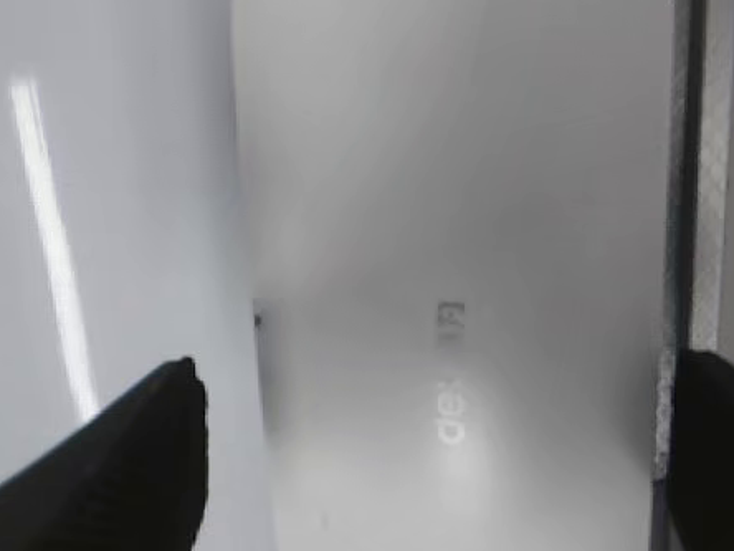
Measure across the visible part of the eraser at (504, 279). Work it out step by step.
Real size: about 6.1 cm
Endpoints: (253, 279), (665, 279)
Size in pixels = 665 - 253 = 412 px
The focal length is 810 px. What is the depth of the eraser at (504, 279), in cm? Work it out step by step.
Depth = focal length * real size / size in pixels = 810 * 6.1 / 412 = 12.0 cm
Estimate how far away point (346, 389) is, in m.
0.125
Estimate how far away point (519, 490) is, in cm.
12.7
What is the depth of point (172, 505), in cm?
10.6
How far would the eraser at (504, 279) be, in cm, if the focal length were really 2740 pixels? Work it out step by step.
Depth = focal length * real size / size in pixels = 2740 * 6.1 / 412 = 40.6 cm
